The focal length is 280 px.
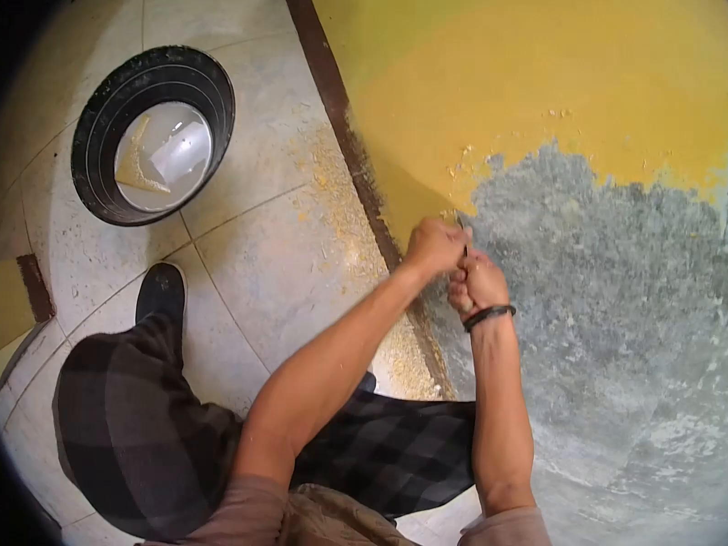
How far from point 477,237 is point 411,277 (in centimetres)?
16.4

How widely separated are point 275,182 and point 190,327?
341 millimetres

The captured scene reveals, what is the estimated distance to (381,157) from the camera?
1.663 ft

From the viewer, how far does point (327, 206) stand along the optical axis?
0.601m

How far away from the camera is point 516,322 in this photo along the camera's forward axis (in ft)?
1.394

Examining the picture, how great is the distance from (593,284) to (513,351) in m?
0.143

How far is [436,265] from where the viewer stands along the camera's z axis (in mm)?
335

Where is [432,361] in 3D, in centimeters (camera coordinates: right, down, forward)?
(19.4, 25.9, 76.6)

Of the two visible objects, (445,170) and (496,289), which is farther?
(445,170)

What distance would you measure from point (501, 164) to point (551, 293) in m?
0.198

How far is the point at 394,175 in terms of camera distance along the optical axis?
0.505 metres

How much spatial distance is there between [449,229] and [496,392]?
0.235 m

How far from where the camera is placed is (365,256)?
2.178ft

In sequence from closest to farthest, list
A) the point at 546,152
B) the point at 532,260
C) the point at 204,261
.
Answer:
the point at 546,152 < the point at 532,260 < the point at 204,261

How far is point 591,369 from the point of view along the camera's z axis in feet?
1.038

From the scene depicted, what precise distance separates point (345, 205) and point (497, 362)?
466 millimetres

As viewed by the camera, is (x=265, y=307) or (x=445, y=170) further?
(x=265, y=307)

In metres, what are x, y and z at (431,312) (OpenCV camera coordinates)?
(0.158, 0.092, 0.639)

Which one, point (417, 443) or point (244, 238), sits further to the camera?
point (244, 238)

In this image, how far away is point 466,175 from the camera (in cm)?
36.9

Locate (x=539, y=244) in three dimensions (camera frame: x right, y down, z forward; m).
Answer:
(0.234, -0.040, 0.321)

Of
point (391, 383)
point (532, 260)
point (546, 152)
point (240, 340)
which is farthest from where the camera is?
point (391, 383)

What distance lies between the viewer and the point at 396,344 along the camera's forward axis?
0.741 m
